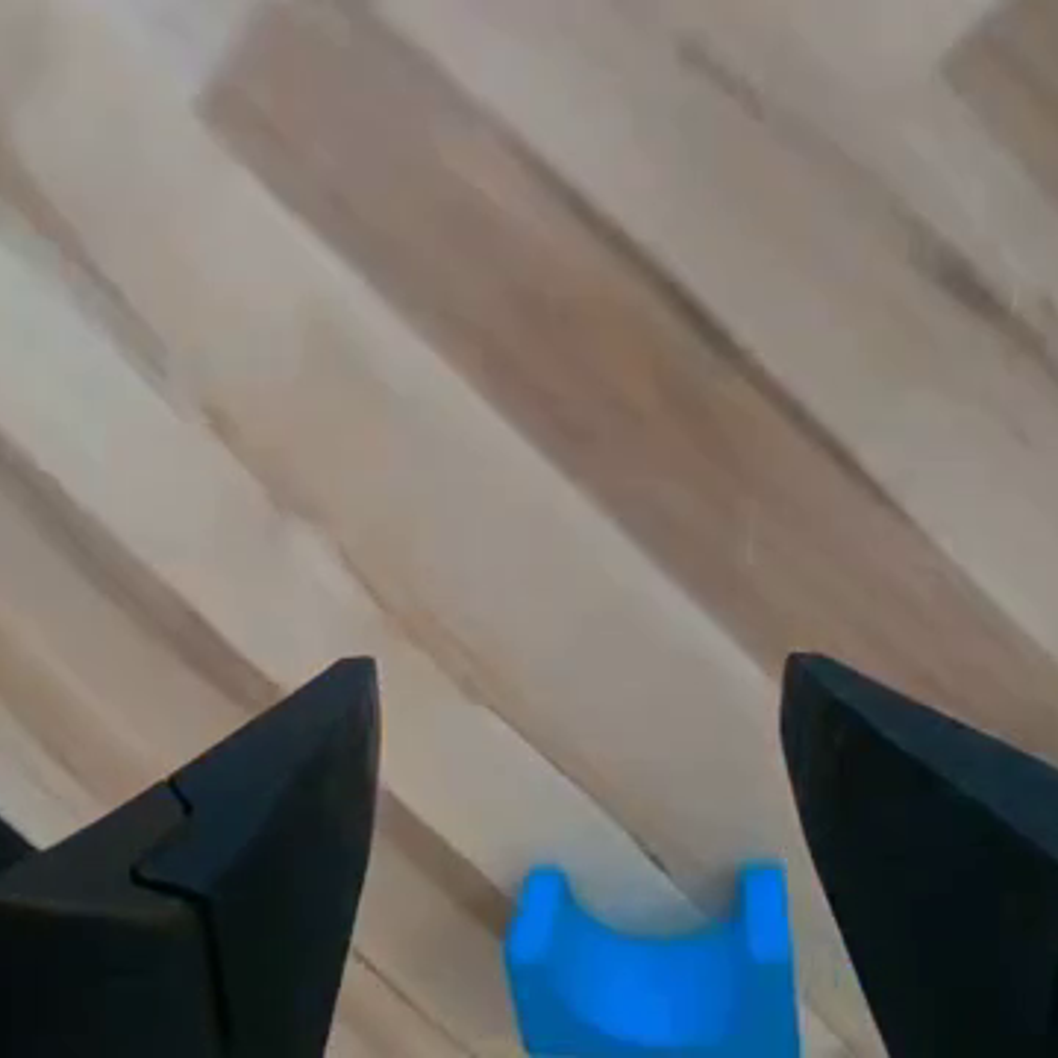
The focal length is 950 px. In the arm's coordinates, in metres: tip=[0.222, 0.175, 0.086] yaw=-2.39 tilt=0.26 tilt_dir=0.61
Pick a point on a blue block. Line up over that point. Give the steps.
Blue block: at (621, 994)
Where the gripper would land: (670, 480)
Offset right in the picture ≈ -0.001 m
Offset up in the picture ≈ -0.113 m
Picture right, in the arm's axes = (cos(yaw), sin(yaw)) = (cos(-2.39), sin(-2.39)) = (-0.731, -0.683)
Picture up, in the arm's axes = (-sin(yaw), cos(yaw)) = (0.683, -0.731)
Move = offset right · picture right + offset up · picture up = -0.001 · (-0.731, -0.683) + (-0.113) · (0.683, -0.731) = (-0.076, 0.083) m
New position = tip + move = (0.222, 0.175) + (-0.076, 0.083) = (0.146, 0.258) m
Distance to move = √((-0.076)² + 0.083²) = 0.113 m
Lined up before the move (within 0.02 m)? 0.113 ≥ 0.02, so no
